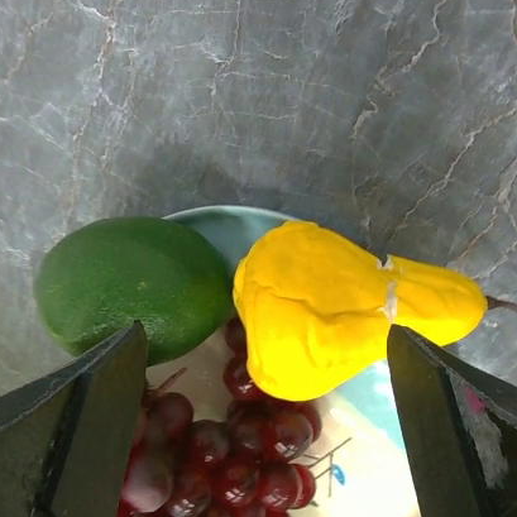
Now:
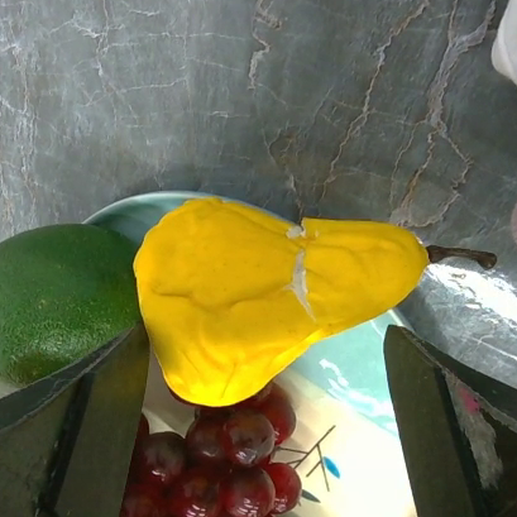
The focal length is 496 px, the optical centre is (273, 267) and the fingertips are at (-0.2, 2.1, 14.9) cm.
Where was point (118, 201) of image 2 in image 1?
[202, 206]
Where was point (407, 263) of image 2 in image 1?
[478, 306]
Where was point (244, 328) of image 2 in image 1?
[345, 335]
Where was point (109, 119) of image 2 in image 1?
[208, 133]
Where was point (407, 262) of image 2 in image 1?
[478, 305]
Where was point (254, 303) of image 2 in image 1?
[355, 317]
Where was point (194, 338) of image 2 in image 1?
[301, 337]
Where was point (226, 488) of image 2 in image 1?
[264, 477]
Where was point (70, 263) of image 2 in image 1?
[170, 255]
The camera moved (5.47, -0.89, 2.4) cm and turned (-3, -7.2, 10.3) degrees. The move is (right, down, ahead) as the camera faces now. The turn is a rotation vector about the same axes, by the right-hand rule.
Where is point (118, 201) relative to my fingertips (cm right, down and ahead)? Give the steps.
Same point in image 1: (202, 206)
Lens distortion: small
Without the rotation = (202, 206) rotated by (3, 7.2, -10.3) degrees = (252, 188)
Disparity in x = 252 - 118 = 134 px
Pixels from centre = 252 - 273 = -21 px
Depth = (focal length * move right - pixels from centre * move ahead) / disparity = (496 * 5.47 - (-21) * 2.4) / 134 = (2713.12 - (-50.4)) / 134 = 2763.52 / 134 = 20.6 cm
Right of the camera = (x - centre x) * depth / focal length = (118 - 273) * 20.6 / 496 = -6.4 cm
Down from the camera = (y - centre y) * depth / focal length = (201 - 267) * 20.6 / 496 = -2.7 cm
From the fingertips = (right, down, depth) - fingertips = (-6.4, -2.7, 20.6) - (-0.2, 2.1, 14.9) = (-6.2, -4.8, 5.7) cm
Would closing now pinch that exact spot? no
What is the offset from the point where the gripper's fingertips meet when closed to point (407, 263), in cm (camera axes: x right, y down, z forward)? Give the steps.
Same point in image 1: (478, 306)
Lens distortion: small
Without the rotation = (478, 306) rotated by (3, 7.2, -10.3) degrees = (557, 236)
Disparity in x = 557 - 407 = 150 px
Pixels from centre = 557 - 273 = 284 px
Depth = (focal length * move right - pixels from centre * move ahead) / disparity = (496 * 5.47 - 284 * 2.4) / 150 = (2713.12 - 681.6) / 150 = 2031.52 / 150 = 13.5 cm
Right of the camera = (x - centre x) * depth / focal length = (407 - 273) * 13.5 / 496 = 3.6 cm
Down from the camera = (y - centre y) * depth / focal length = (263 - 267) * 13.5 / 496 = -0.1 cm
From the fingertips = (right, down, depth) - fingertips = (3.6, -0.1, 13.5) - (-0.2, 2.1, 14.9) = (3.8, -2.2, -1.4) cm
Would closing now pinch that exact spot? no
